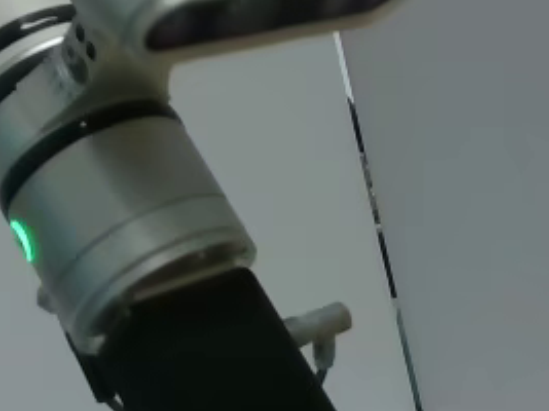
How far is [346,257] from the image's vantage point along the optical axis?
94.9 cm

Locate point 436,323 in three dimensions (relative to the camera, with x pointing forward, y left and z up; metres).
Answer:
(0.920, -0.120, -0.088)

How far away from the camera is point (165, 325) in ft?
1.013

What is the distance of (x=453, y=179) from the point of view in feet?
2.832

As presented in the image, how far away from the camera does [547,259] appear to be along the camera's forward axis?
79.2 cm

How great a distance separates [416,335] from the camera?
946mm

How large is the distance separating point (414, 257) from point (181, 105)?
0.675ft

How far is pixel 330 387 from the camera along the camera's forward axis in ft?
3.077

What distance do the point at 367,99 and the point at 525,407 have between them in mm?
256

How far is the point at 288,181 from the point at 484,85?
18.5 centimetres

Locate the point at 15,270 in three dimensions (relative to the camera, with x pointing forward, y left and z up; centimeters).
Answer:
(85.5, 17.9, -4.5)

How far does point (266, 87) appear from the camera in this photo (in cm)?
92.9

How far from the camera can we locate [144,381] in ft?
1.007

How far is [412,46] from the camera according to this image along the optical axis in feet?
2.859

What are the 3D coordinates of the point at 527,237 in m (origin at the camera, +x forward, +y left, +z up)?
(0.806, -0.163, -0.021)
